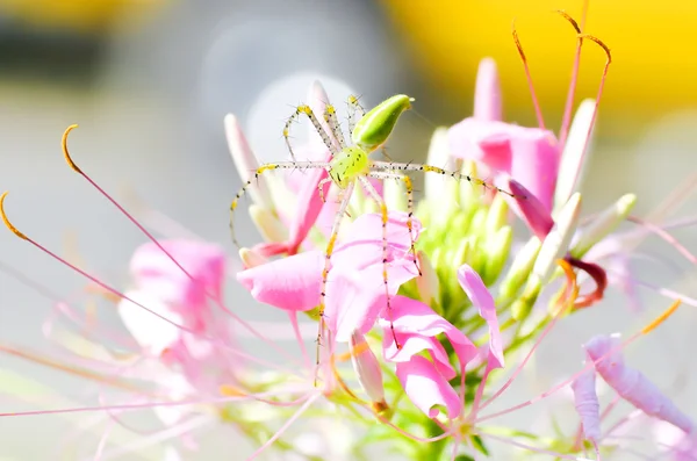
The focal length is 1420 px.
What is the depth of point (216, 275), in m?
0.251
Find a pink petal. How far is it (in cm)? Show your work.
Position in the image: (633, 383)
Endpoints: (588, 341), (688, 432)
Span in pixels = √((688 − 588)² + (432 − 341)²) = 135 px
Actual span ≈ 2.1 cm
Depth = focal length × actual span ÷ span in pixels = 1420 × 2.1 ÷ 135 = 22.1 cm
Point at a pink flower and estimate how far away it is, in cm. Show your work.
Position in the image: (342, 275)
Endpoints: (256, 299), (416, 236)
Span in pixels = √((416 − 256)² + (299 − 236)²) = 172 px
Actual span ≈ 2.6 cm
Depth = focal length × actual span ÷ span in pixels = 1420 × 2.6 ÷ 172 = 21.5 cm
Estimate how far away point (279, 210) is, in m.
0.260
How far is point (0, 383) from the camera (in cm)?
25.5
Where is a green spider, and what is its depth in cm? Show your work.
Position in the image: (356, 173)
Endpoints: (318, 361), (356, 99)
Span in pixels = √((356 − 318)² + (361 − 99)²) = 265 px
Actual span ≈ 4.5 cm
Depth = focal length × actual span ÷ span in pixels = 1420 × 4.5 ÷ 265 = 24.1 cm
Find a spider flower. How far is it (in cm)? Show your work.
Position in the image: (180, 309)
Endpoints: (160, 243), (209, 391)
Span in pixels = √((209 − 160)² + (391 − 243)²) = 156 px
Actual span ≈ 2.8 cm
Depth = focal length × actual span ÷ span in pixels = 1420 × 2.8 ÷ 156 = 25.5 cm
